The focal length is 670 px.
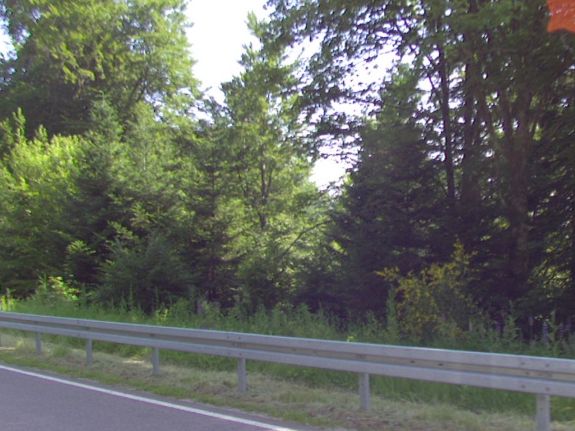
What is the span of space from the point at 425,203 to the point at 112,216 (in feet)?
41.2

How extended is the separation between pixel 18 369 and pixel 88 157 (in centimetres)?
1550

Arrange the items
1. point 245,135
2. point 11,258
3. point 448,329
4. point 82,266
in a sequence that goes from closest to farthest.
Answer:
point 448,329 < point 82,266 < point 11,258 < point 245,135

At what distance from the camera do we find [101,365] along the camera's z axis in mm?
11095

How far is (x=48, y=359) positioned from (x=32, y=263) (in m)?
16.9

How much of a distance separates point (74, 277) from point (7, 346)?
10.8 m

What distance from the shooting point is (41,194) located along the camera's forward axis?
28.5m

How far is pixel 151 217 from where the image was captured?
26024 mm

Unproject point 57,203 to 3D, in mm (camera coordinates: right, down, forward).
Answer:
(-8854, -434, 26682)

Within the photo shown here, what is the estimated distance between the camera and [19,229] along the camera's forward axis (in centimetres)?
2958

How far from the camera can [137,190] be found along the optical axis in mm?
24983

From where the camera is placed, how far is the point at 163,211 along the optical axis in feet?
83.8

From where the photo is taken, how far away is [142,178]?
25.4 m

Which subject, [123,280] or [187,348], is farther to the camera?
[123,280]

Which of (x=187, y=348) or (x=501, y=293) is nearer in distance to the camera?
(x=187, y=348)

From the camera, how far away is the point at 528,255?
15.4 m

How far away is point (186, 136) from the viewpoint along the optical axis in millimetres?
44381

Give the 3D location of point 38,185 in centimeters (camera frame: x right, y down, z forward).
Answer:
(-1057, -120, 2943)

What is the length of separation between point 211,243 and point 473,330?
14378 mm

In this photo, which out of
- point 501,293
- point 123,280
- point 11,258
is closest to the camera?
point 501,293

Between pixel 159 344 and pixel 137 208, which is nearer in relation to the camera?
pixel 159 344

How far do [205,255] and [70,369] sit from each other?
35.8ft

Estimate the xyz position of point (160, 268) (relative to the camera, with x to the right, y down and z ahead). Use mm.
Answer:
(-3680, 1518, 19818)
